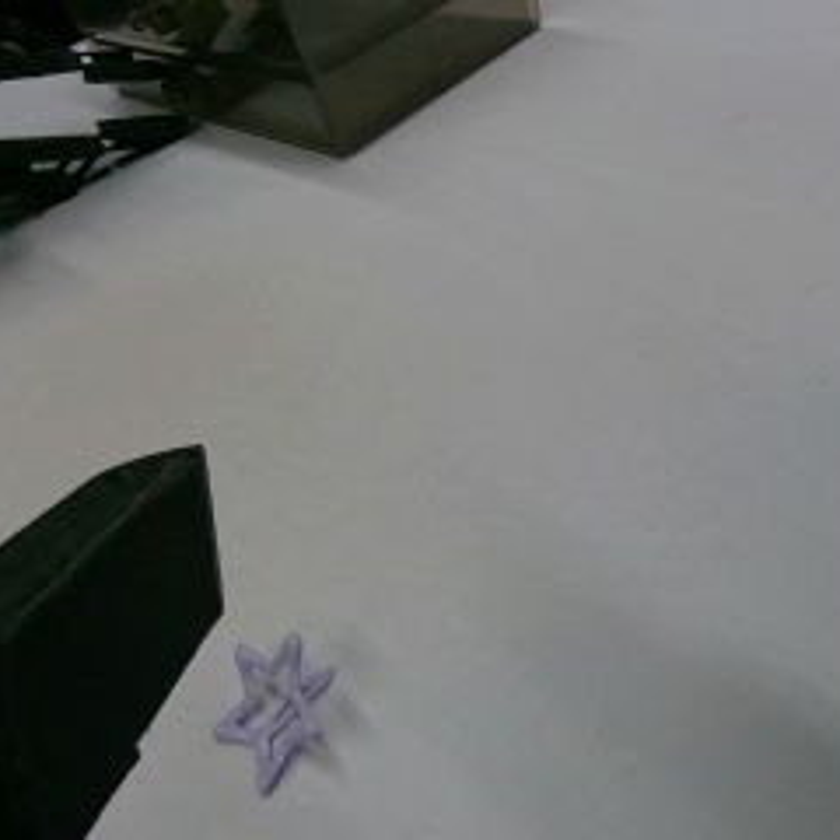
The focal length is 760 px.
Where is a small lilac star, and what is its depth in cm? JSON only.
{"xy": [285, 726], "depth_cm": 15.1}
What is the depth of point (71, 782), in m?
0.065
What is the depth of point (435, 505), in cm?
18.3
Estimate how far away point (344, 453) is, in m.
0.202
